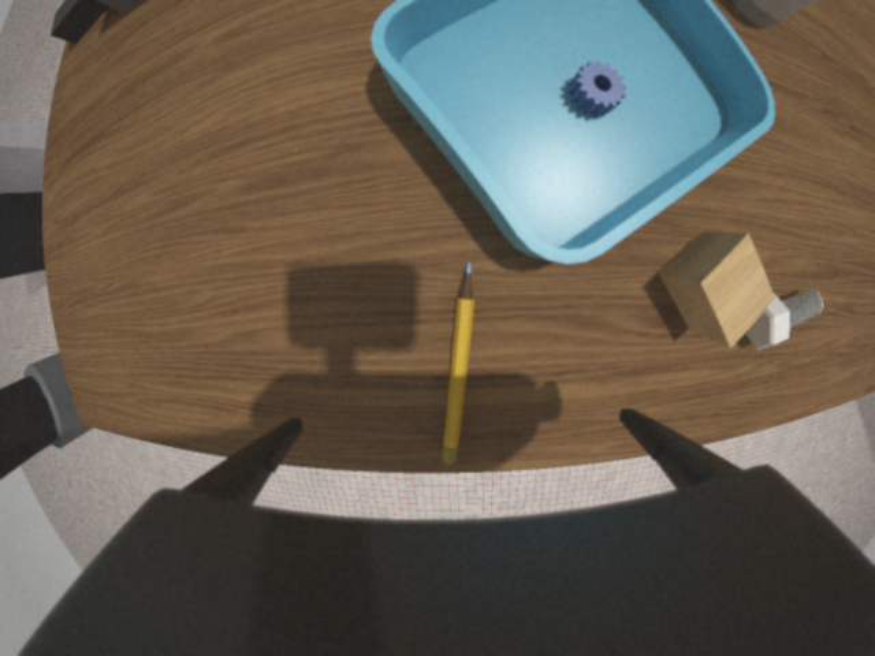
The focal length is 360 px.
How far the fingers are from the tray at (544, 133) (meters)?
The gap is 0.120 m.
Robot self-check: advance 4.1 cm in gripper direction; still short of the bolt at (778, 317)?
nope
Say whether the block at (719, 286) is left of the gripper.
nope
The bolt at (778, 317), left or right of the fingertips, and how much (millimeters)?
Something like 158 mm to the right.
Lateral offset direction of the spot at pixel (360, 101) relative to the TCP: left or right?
Easy: left.
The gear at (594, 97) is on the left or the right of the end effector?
Looks like right.
